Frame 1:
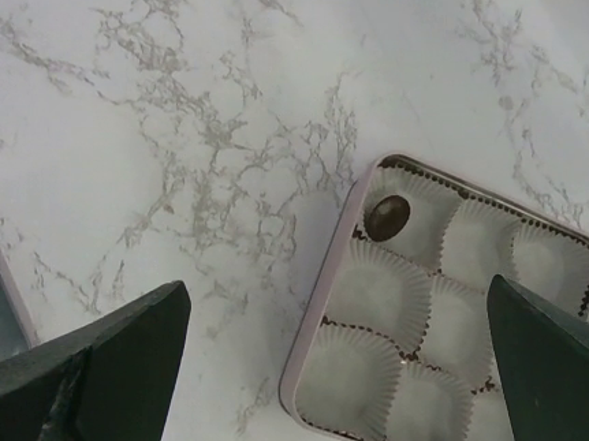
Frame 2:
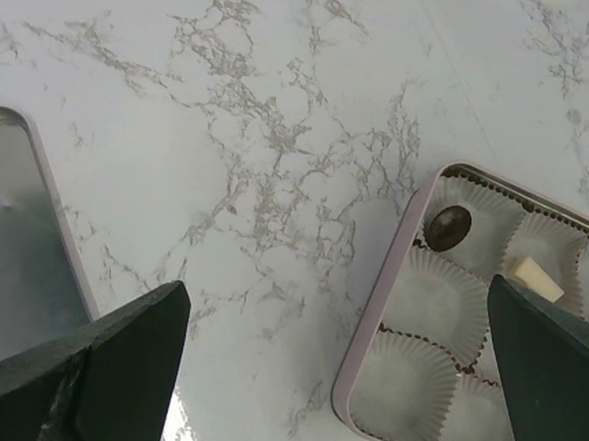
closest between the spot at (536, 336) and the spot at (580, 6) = the spot at (536, 336)
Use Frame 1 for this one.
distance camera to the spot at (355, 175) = 39.8 cm
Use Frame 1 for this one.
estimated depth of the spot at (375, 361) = 34.8 cm
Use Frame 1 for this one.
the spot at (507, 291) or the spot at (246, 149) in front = the spot at (507, 291)
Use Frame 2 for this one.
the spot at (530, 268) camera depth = 35.2 cm
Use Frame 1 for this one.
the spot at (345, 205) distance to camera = 38.4 cm
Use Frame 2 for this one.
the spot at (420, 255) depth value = 34.4 cm
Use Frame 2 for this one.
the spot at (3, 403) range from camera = 7.2 cm
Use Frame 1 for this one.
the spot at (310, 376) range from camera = 35.1 cm
